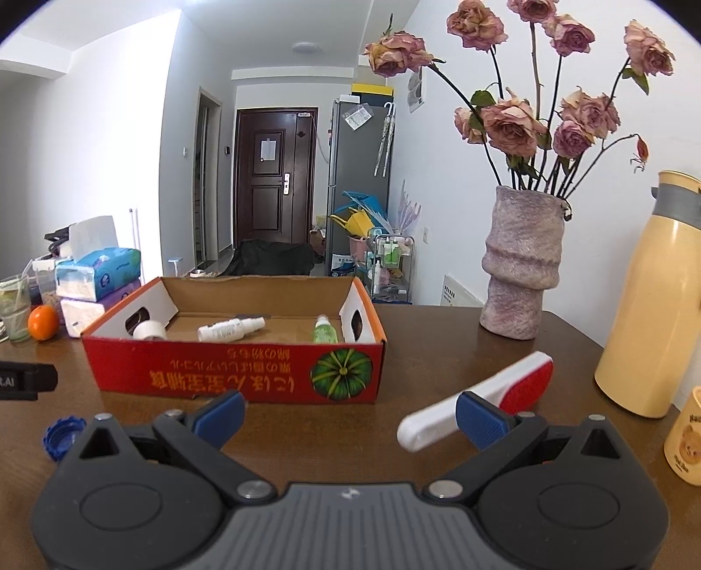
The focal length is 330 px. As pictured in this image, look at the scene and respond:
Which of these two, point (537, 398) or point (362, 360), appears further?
point (537, 398)

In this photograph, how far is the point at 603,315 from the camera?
21.38 inches

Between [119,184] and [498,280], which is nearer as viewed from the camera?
[498,280]

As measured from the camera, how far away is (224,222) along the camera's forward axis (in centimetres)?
420.3

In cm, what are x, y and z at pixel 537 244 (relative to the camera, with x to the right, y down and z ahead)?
(27.8, -10.8, 42.5)

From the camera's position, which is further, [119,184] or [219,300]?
[119,184]

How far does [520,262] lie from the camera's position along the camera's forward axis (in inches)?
17.52

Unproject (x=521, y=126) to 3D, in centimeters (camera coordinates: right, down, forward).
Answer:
(18.1, -20.2, 27.0)

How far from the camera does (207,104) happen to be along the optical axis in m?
2.985

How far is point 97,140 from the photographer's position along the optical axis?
1926 millimetres

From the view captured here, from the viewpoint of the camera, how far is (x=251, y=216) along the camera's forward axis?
4.470 meters

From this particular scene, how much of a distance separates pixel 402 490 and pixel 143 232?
3008mm

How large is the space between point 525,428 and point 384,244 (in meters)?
1.879

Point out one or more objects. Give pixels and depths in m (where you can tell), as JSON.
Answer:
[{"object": "tape roll", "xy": [149, 329], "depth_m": 0.329}, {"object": "cup", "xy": [686, 439]}, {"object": "red cardboard box", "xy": [237, 368], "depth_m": 0.296}, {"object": "yellow thermos", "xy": [657, 316]}, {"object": "white spray bottle", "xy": [230, 329], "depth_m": 0.417}, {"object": "blue bottle cap", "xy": [64, 436]}]

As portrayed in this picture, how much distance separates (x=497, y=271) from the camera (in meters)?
0.477

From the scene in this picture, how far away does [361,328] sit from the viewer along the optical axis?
0.388m

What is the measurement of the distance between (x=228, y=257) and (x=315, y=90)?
265.9 centimetres

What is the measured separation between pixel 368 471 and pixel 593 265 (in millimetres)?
665
